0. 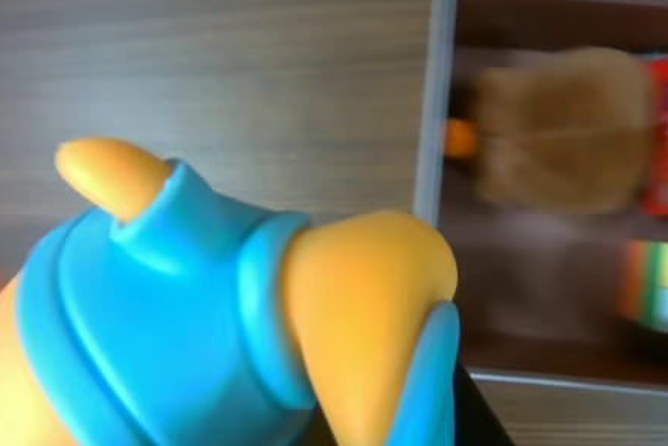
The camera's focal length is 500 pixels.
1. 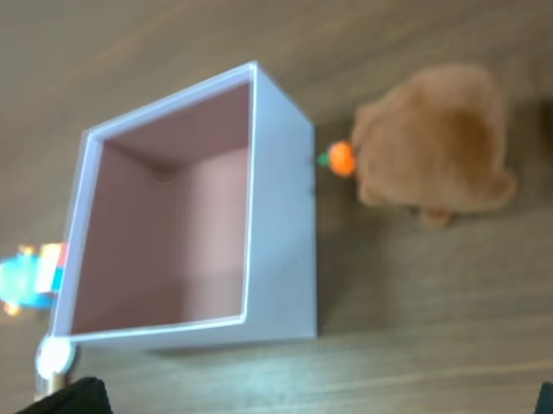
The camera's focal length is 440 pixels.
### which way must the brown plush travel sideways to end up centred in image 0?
Left

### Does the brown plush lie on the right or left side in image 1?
Right

